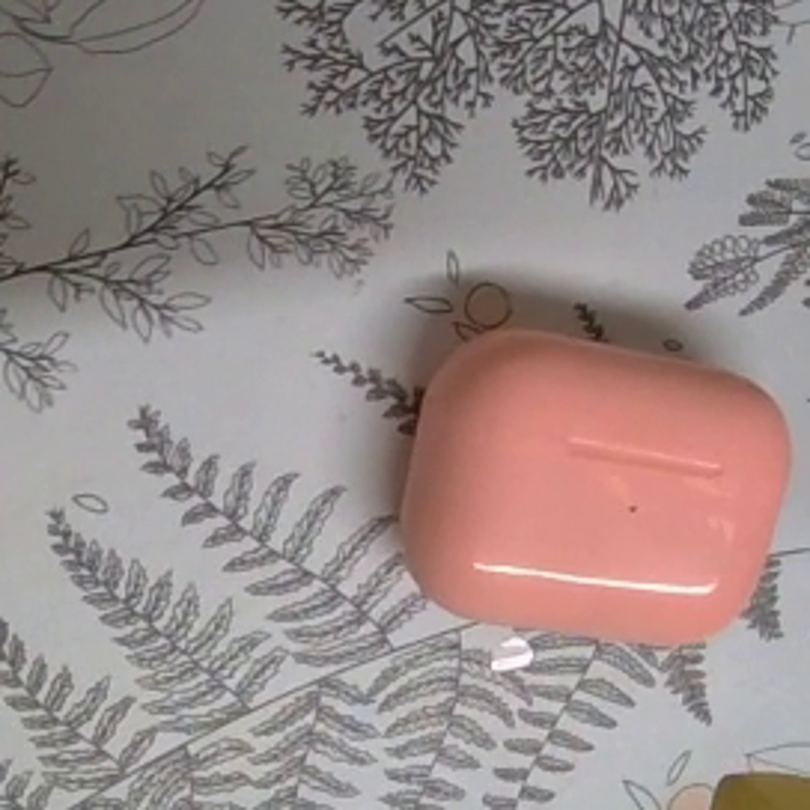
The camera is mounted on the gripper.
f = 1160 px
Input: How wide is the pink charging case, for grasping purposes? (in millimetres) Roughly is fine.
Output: Roughly 58 millimetres
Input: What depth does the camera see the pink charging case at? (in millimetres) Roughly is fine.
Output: Roughly 167 millimetres
